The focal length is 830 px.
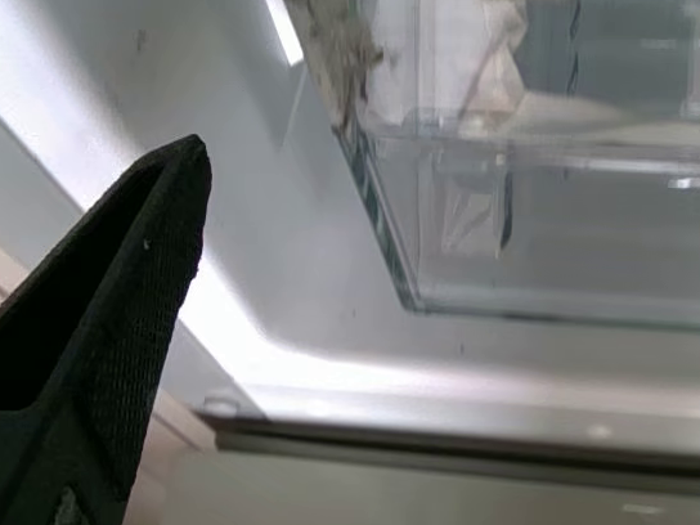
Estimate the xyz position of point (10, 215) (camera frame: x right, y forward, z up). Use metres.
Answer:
(-0.064, 0.169, 0.010)

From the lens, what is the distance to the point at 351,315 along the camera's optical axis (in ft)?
0.755

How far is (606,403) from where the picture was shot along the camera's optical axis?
0.240 m

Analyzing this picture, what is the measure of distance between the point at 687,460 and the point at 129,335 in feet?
0.692

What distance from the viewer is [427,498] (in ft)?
0.860

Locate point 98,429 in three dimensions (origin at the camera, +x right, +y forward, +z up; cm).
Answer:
(-2.4, 8.7, -1.6)

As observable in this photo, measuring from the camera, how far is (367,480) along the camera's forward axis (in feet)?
0.876

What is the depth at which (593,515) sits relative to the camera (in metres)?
0.255

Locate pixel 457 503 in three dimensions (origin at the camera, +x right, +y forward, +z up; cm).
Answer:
(3.3, 26.1, -7.2)

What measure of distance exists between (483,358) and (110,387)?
6.09 inches

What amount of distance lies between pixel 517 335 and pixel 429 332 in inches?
0.96

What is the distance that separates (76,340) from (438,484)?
7.67 inches

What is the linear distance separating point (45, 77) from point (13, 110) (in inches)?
0.41

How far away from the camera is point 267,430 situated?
28.4 cm

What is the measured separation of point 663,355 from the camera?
8.95 inches

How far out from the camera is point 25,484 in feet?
0.239

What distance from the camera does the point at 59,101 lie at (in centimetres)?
14.2
